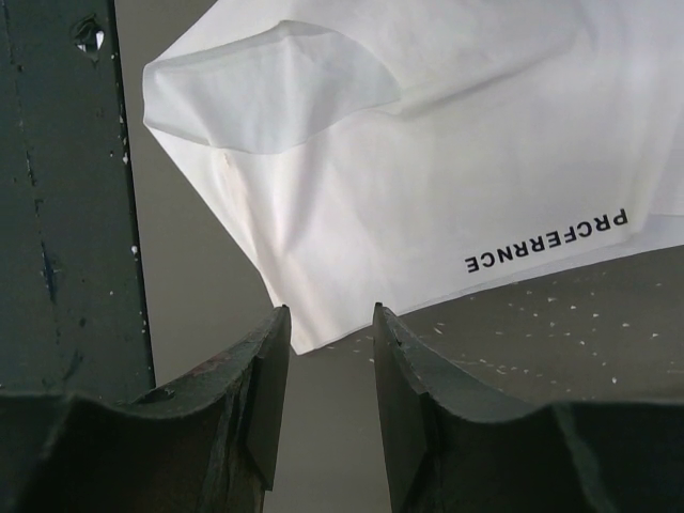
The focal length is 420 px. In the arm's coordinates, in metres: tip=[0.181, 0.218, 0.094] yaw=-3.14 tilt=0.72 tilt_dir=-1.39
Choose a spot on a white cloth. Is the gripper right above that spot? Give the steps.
White cloth: at (404, 154)
Spot straight below the gripper: (356, 271)
Gap right in the picture ≈ 0.024 m
Gap up in the picture ≈ 0.062 m
Picture right, in the arm's axes = (cos(yaw), sin(yaw)) = (cos(-3.14), sin(-3.14)) = (-1.000, -0.002)
Picture up, in the arm's axes = (-sin(yaw), cos(yaw)) = (0.002, -1.000)
Move = gap right × picture right + gap up × picture up = 0.024 × (-1.000, -0.002) + 0.062 × (0.002, -1.000) = (-0.024, -0.062) m
New position = tip + move = (0.181, 0.218) + (-0.024, -0.062) = (0.157, 0.156) m
Distance to move = √((-0.024)² + (-0.062)²) = 0.066 m
Lined up (within 0.02 m)? 0.066 ≥ 0.02, so no
